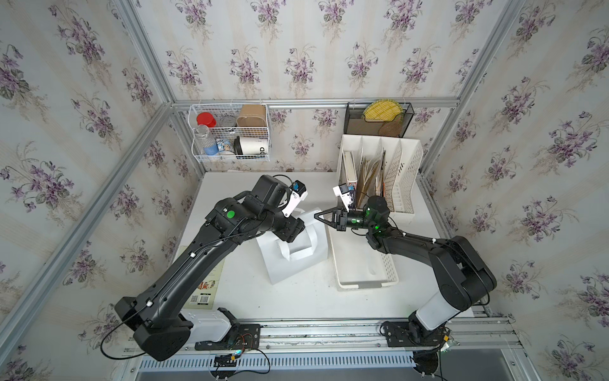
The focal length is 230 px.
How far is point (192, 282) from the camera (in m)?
0.405
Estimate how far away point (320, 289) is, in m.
0.850
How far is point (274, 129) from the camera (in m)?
1.088
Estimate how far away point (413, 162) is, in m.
1.021
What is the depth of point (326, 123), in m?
1.072
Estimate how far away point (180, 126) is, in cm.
101.3
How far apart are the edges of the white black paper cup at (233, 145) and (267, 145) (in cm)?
13.7
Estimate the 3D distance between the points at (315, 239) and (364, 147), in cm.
49.5
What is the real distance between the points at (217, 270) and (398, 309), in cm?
67.7
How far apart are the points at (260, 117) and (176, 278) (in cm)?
66.6
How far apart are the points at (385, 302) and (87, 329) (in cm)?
88.9
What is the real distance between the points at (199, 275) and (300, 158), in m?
0.878
